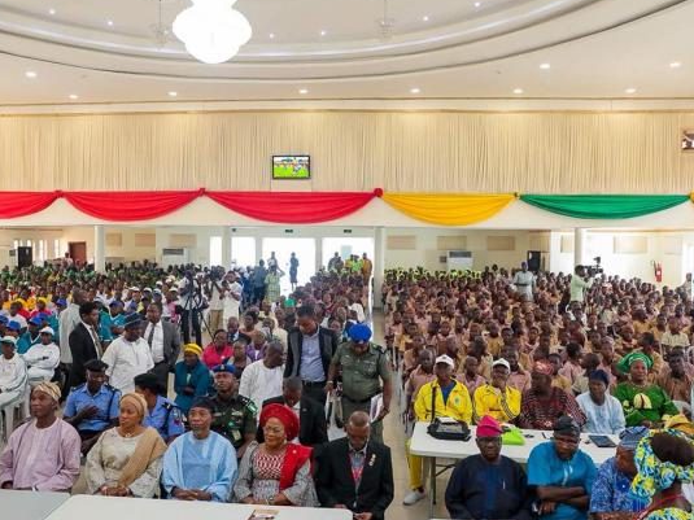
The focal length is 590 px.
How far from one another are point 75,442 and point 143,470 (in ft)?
1.89

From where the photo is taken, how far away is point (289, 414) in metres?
3.97

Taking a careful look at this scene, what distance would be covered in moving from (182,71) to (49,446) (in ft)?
28.9

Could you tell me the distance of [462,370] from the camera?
6.78 meters

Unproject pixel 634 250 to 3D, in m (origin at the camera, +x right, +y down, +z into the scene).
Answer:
(9.62, -0.30, 20.21)

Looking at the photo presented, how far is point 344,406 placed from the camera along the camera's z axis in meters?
5.38

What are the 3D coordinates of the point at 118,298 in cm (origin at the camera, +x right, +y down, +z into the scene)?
(-418, 71, 1065)

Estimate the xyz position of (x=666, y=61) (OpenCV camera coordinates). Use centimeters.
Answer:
(552, -344, 1048)

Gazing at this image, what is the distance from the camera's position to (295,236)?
2299cm

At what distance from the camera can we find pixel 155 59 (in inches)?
415

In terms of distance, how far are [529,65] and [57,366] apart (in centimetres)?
914

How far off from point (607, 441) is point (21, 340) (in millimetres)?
6744

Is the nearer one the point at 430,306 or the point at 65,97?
the point at 430,306

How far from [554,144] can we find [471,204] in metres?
2.25

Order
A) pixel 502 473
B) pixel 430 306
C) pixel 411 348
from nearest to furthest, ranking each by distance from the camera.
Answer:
pixel 502 473 → pixel 411 348 → pixel 430 306

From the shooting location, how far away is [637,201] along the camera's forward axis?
13.0m

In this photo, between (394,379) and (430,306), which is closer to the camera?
(394,379)

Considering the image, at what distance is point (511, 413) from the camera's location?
5407 millimetres

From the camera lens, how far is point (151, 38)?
10258 mm

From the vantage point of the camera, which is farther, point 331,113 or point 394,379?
point 331,113

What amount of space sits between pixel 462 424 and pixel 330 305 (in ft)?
20.3

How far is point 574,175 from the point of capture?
13.2 meters

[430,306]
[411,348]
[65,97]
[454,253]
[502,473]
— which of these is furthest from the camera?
[454,253]
